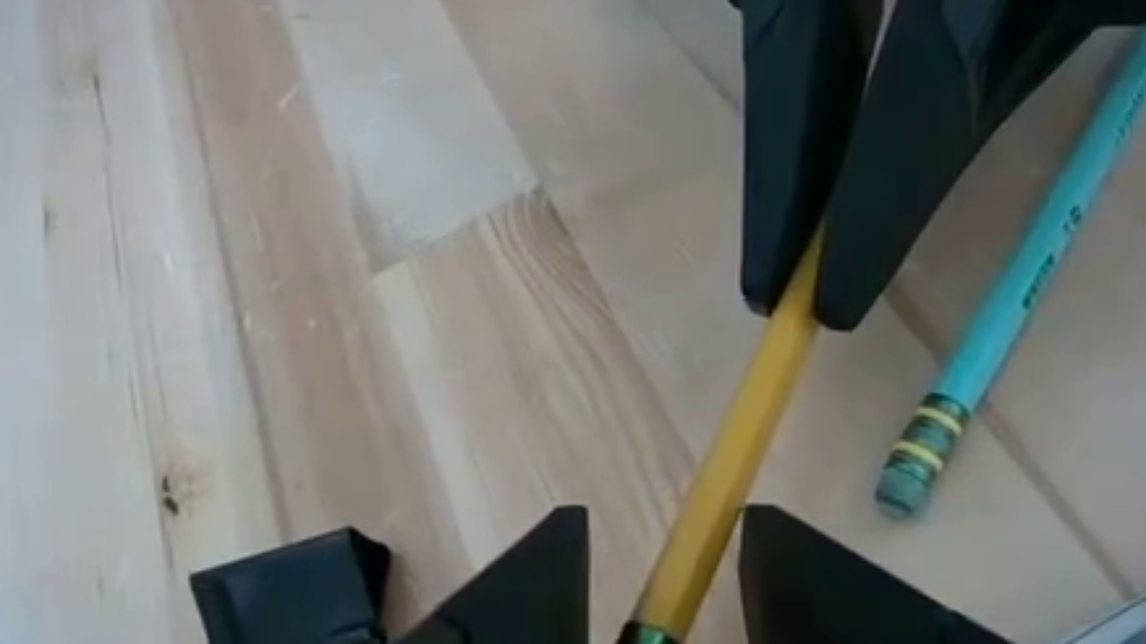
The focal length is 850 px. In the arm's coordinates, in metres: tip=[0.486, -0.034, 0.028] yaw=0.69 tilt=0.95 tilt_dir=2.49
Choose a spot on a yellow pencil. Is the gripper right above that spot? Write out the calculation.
Yellow pencil: at (720, 488)
Going straight down, the gripper lands at: (672, 549)
Offset right in the picture ≈ 0.007 m
Offset up in the picture ≈ 0.006 m
Picture right, in the arm's axes = (cos(yaw), sin(yaw)) = (cos(0.69), sin(0.69)) = (0.771, 0.637)
Picture up, in the arm's axes = (-sin(yaw), cos(yaw)) = (-0.637, 0.771)
Move = offset right * picture right + offset up * picture up = 0.007 * (0.771, 0.637) + 0.006 * (-0.637, 0.771) = (0.002, 0.009) m
Target = tip + move = (0.486, -0.034) + (0.002, 0.009) = (0.488, -0.025) m
Length of the move = sqrt(0.002^2 + 0.009^2) = 0.009 m
Lined up (within 0.02 m)? 0.009 < 0.02, so yes
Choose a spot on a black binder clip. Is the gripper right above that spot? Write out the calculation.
Black binder clip: at (296, 608)
Going straight down, the gripper lands at: (672, 549)
Offset right in the picture ≈ -0.072 m
Offset up in the picture ≈ 0.006 m (measured parallel to the ground, though from here the point appears below the landing spot)
Picture right, in the arm's axes = (cos(yaw), sin(yaw)) = (cos(0.69), sin(0.69)) = (0.771, 0.637)
Picture up, in the arm's axes = (-sin(yaw), cos(yaw)) = (-0.637, 0.771)
Move = offset right * picture right + offset up * picture up = -0.072 * (0.771, 0.637) + 0.006 * (-0.637, 0.771) = (-0.059, -0.041) m
Target = tip + move = (0.486, -0.034) + (-0.059, -0.041) = (0.427, -0.075) m
Length of the move = sqrt((-0.059)^2 + (-0.041)^2) = 0.072 m
Lined up (within 0.02 m)? 0.072 >= 0.02, so no
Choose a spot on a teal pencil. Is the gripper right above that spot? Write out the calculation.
Teal pencil: at (1060, 210)
Going straight down, the gripper lands at: (672, 549)
Offset right in the picture ≈ 0.067 m
Offset up in the picture ≈ 0.064 m
Picture right, in the arm's axes = (cos(yaw), sin(yaw)) = (cos(0.69), sin(0.69)) = (0.771, 0.637)
Picture up, in the arm's axes = (-sin(yaw), cos(yaw)) = (-0.637, 0.771)
Move = offset right * picture right + offset up * picture up = 0.067 * (0.771, 0.637) + 0.064 * (-0.637, 0.771) = (0.011, 0.092) m
Target = tip + move = (0.486, -0.034) + (0.011, 0.092) = (0.497, 0.058) m
Length of the move = sqrt(0.011^2 + 0.092^2) = 0.093 m
Lined up (within 0.02 m)? 0.093 >= 0.02, so no
